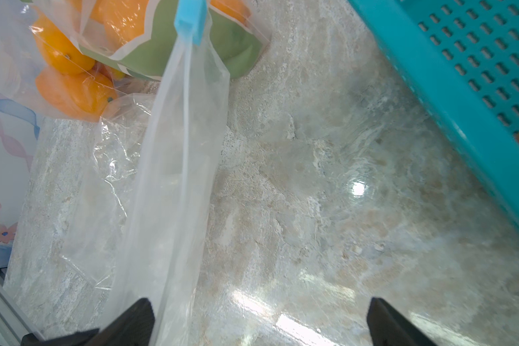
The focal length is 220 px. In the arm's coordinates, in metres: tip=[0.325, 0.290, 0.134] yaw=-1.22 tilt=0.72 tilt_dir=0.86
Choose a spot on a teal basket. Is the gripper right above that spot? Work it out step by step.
Teal basket: pixel (491, 48)
Spot straight below the gripper: (317, 261)
Error right in the image ≈ 0.136 m
Error up in the image ≈ 0.156 m
Image right, in the arm's axes = (cos(yaw), sin(yaw)) = (cos(-1.22), sin(-1.22)) = (0.344, -0.939)
Image up, in the arm's axes = (-sin(yaw), cos(yaw)) = (0.939, 0.344)
Move = error right × image right + error up × image up = 0.136 × (0.344, -0.939) + 0.156 × (0.939, 0.344) = (0.193, -0.074) m
New position = tip + move = (0.325, 0.290) + (0.193, -0.074) = (0.518, 0.216) m
Length of the move = √(0.193² + (-0.074)²) = 0.207 m
Lined up (within 0.02 m)? 0.207 ≥ 0.02, so no
